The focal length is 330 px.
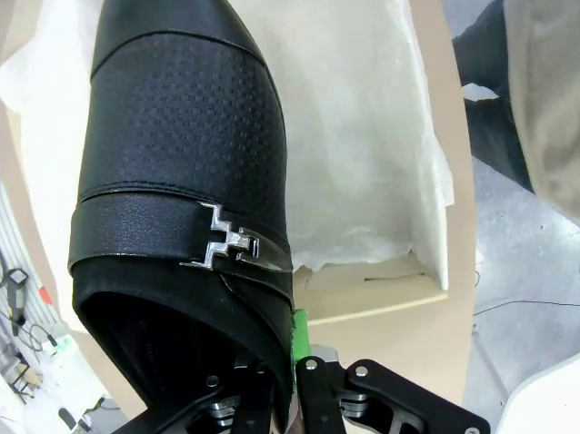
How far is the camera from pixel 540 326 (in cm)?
130.7

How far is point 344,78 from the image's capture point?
0.921ft

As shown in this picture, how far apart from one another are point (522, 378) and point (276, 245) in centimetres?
211.0

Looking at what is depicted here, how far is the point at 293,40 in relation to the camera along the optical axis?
0.274m

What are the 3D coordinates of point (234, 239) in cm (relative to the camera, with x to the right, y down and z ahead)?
(-1.7, 0.7, 9.8)

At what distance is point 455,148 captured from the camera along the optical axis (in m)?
0.289

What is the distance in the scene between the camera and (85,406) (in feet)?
1.757

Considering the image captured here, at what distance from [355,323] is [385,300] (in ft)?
0.498

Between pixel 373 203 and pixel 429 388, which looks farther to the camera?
pixel 429 388

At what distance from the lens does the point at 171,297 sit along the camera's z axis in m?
0.081

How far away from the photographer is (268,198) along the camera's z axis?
11.9cm

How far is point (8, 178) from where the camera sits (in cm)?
35.6

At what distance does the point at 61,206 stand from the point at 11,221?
0.389 metres

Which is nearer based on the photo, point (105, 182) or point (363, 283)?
point (105, 182)

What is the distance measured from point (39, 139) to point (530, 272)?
174.0 centimetres

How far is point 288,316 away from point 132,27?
0.129 metres

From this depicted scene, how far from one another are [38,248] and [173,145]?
447mm

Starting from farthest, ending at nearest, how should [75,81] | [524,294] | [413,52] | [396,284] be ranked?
[524,294]
[75,81]
[396,284]
[413,52]

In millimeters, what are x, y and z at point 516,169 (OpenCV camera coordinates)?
(360, -78, 434)

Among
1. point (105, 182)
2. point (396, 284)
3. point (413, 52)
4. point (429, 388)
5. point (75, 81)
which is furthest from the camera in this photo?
point (429, 388)

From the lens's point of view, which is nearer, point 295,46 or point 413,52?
point 413,52

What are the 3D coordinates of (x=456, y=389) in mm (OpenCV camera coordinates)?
(242, 248, 388)

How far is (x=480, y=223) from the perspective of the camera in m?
1.200
